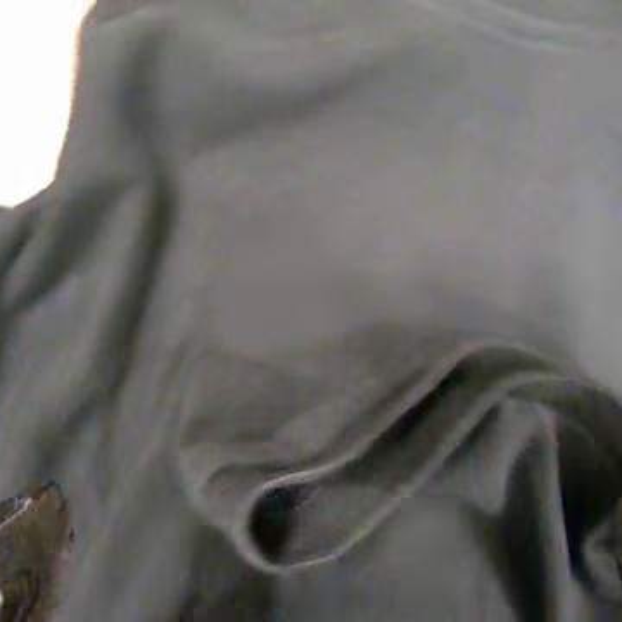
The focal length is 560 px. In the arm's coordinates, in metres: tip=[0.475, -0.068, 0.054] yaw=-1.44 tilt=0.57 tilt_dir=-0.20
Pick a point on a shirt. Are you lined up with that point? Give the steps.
Shirt: pixel (398, 450)
Spot straight below the gripper: (300, 452)
Error right in the picture ≈ 0.027 m
Error up in the picture ≈ 0.000 m
Picture right, in the arm's axes = (cos(yaw), sin(yaw)) = (cos(-1.44), sin(-1.44)) = (0.130, -0.991)
Picture up, in the arm's axes = (-sin(yaw), cos(yaw)) = (0.991, 0.130)
Move = error right × picture right + error up × picture up = 0.027 × (0.130, -0.991) + 0.000 × (0.991, 0.130) = (0.004, -0.027) m
New position = tip + move = (0.475, -0.068) + (0.004, -0.027) = (0.479, -0.095) m
Length of the move = √(0.004² + (-0.027)²) = 0.027 m
Lined up (within 0.02 m)? 0.027 ≥ 0.02, so no
